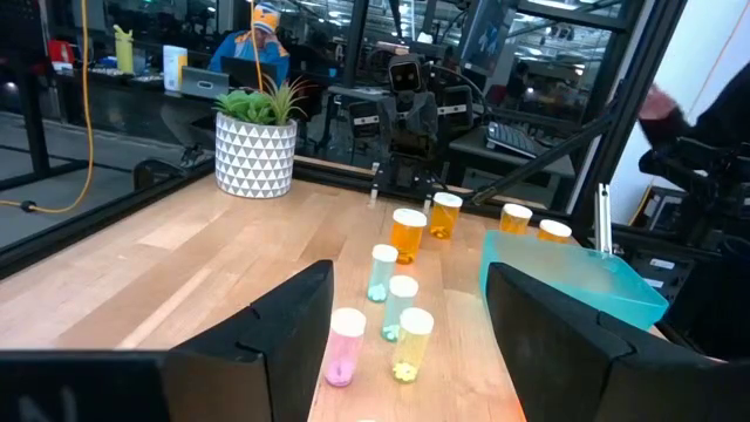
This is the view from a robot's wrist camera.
[request] Are my finger tips less than 0.1m off from the white cap at (347, 318)?
A) Yes
B) No
[reply] B
